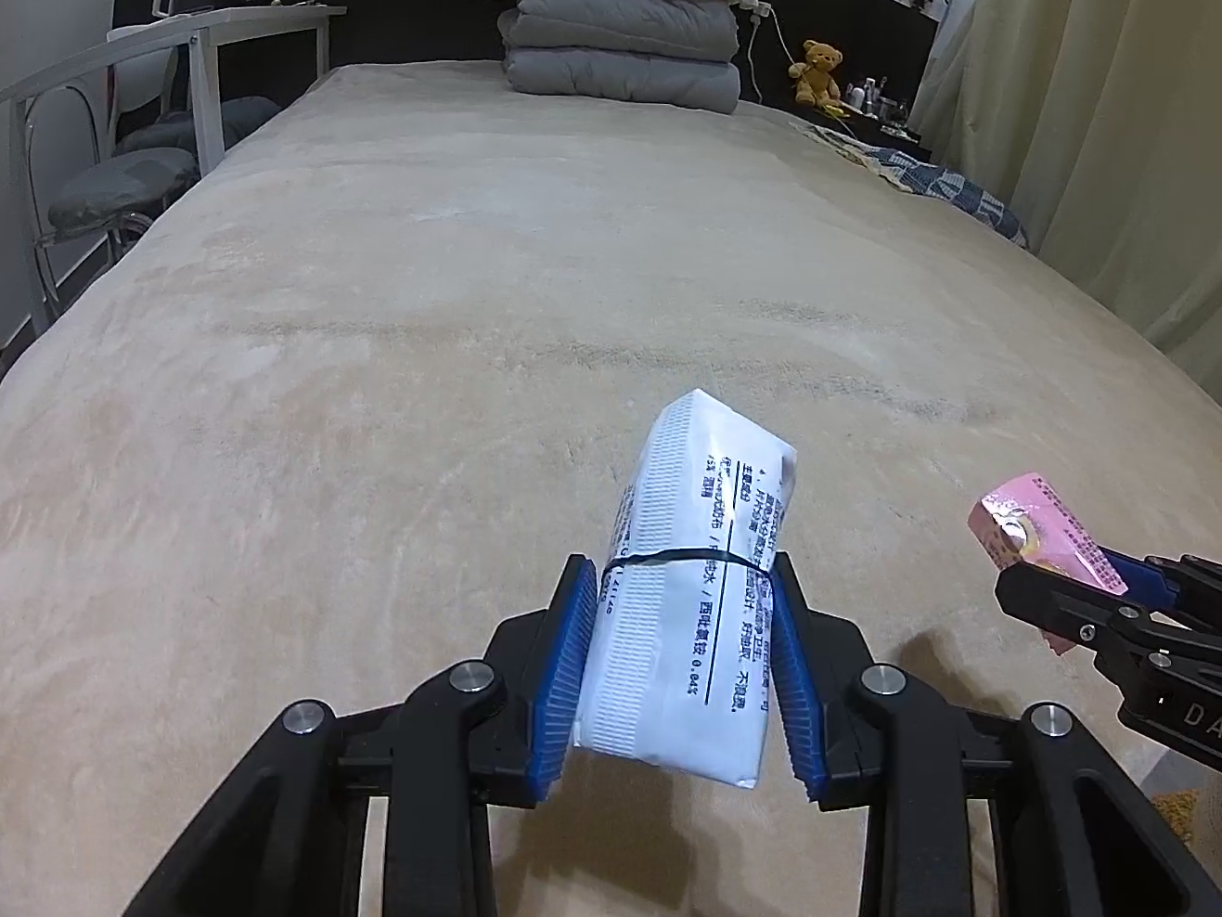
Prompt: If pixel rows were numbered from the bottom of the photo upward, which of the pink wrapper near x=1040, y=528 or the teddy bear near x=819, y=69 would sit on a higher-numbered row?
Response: the teddy bear

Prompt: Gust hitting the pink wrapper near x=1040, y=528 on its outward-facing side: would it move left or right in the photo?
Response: left

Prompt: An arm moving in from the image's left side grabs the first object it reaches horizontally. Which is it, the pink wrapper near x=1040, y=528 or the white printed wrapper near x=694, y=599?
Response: the white printed wrapper

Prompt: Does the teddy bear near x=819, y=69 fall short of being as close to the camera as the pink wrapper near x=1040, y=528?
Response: yes

